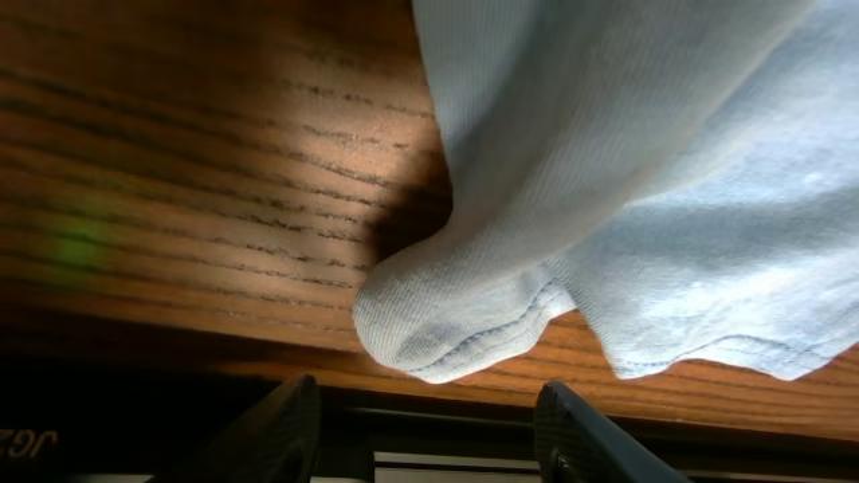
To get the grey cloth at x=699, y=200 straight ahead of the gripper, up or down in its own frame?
up
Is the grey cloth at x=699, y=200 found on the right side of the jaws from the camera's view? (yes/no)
yes
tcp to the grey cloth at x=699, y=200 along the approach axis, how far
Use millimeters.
15 mm
